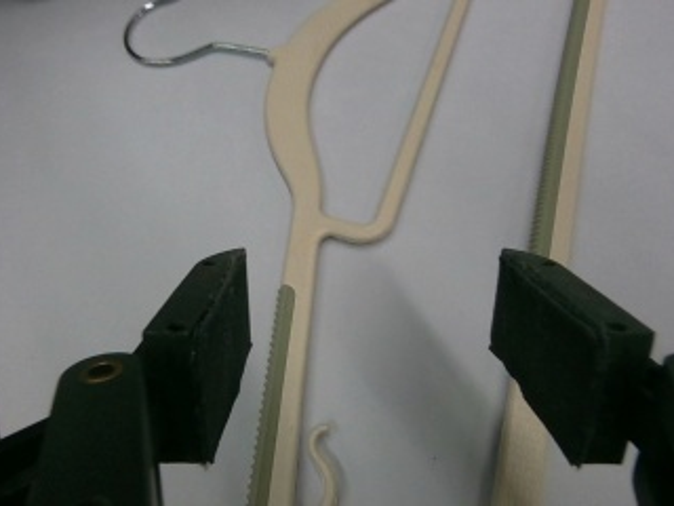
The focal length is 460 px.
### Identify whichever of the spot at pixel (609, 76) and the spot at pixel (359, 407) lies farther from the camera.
The spot at pixel (609, 76), I'd say.

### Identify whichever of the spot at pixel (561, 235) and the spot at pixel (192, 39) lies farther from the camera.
The spot at pixel (192, 39), I'd say.

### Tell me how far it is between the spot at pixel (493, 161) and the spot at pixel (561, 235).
Around 1.5 in.

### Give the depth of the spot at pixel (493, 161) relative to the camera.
It's about 6.7 in away.

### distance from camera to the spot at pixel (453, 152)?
6.8 in from the camera.

